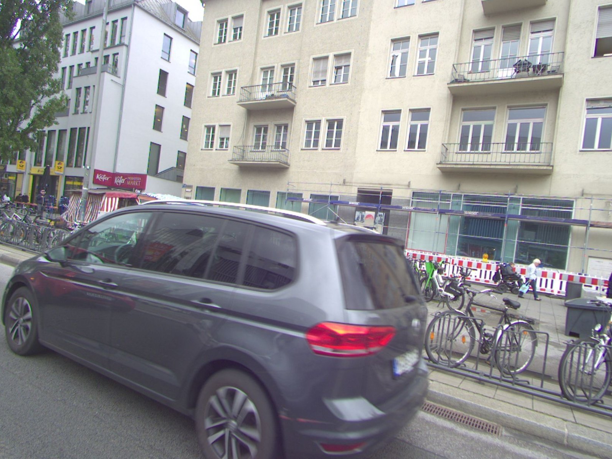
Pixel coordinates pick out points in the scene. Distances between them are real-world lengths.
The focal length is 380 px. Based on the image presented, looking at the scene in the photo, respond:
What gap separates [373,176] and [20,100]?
70.3 ft

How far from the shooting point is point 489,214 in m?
17.0

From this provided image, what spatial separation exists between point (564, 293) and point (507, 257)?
9.42ft

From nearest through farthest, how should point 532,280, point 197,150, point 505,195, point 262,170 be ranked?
point 532,280 < point 505,195 < point 262,170 < point 197,150

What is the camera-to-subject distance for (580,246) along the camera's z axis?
15811 mm

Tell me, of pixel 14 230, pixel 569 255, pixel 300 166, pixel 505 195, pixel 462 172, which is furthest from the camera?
pixel 300 166

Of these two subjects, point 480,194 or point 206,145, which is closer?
point 480,194

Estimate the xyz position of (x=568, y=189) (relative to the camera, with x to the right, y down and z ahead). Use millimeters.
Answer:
(11633, -1716, 16261)

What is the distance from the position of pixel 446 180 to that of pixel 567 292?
737cm

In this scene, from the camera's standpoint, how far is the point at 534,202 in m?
16.7

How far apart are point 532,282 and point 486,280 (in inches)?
113

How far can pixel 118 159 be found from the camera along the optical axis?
35.2 m

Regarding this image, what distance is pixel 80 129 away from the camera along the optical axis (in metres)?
35.7

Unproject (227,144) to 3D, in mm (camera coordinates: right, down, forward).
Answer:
(-6673, -6960, 32779)

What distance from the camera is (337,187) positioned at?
892 inches

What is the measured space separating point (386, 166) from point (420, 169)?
1924 millimetres

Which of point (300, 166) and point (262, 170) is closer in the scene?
point (300, 166)

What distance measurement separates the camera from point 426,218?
20.3 meters

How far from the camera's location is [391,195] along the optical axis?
75.2ft

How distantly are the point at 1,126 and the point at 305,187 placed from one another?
18.5 m

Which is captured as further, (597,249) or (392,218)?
(392,218)

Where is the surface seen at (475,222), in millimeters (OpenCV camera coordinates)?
(8260, -347, 18048)

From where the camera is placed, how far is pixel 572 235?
627 inches
